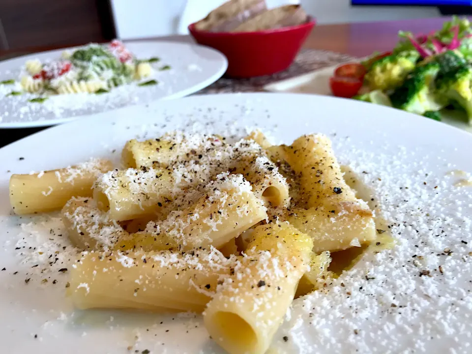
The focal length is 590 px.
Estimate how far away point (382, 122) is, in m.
0.465
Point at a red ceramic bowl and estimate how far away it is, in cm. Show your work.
Position in the image: (256, 48)
Edge pixels: (197, 42), (300, 46)
Size in the image = sqrt((300 - 197)^2 + (46 - 42)^2) = 103 px
Physical size: about 11.4 cm
Depth = focal length * physical size / size in the image = 590 * 11.4 / 103 = 65.3 cm
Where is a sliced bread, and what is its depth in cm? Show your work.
Position in the image: (274, 18)
Edge pixels: (231, 30), (306, 13)
Size in the image = sqrt((306 - 231)^2 + (30 - 13)^2) = 77 px
Physical size: about 8.7 cm
Depth = focal length * physical size / size in the image = 590 * 8.7 / 77 = 66.7 cm
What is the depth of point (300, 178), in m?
0.420
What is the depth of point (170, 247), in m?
0.372
